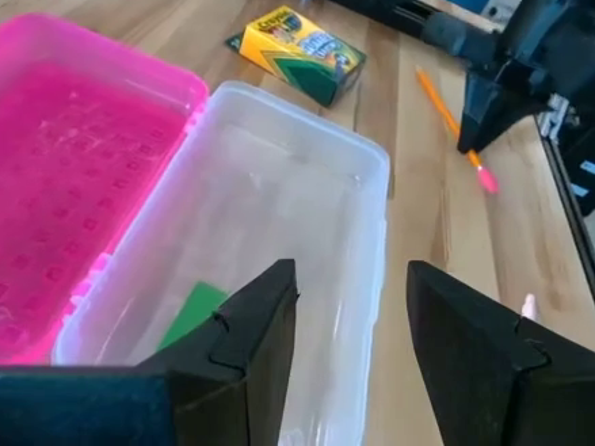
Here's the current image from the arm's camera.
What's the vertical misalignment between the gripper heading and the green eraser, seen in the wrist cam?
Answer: 70 millimetres down
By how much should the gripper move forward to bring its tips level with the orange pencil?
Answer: about 300 millimetres
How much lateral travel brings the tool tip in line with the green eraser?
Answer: 71 millimetres left
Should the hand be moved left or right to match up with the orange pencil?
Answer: right
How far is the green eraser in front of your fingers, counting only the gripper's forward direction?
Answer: about 105 millimetres
